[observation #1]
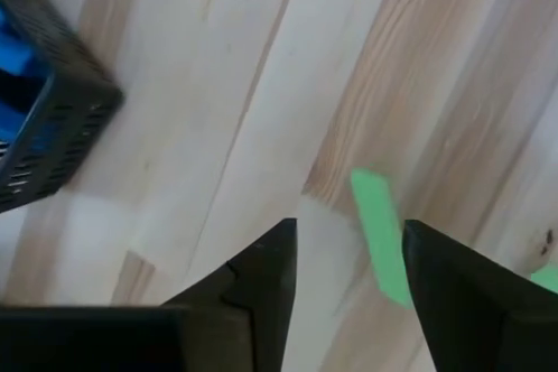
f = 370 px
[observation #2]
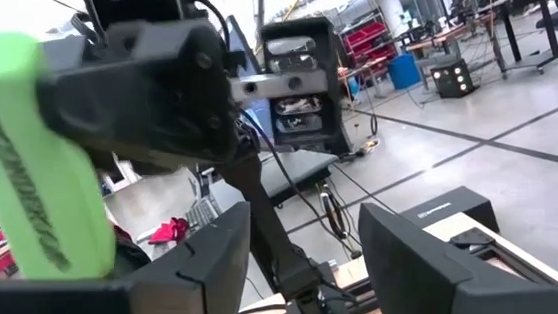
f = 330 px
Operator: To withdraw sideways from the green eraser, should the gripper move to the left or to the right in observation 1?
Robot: Left
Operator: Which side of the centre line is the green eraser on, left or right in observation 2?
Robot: Left
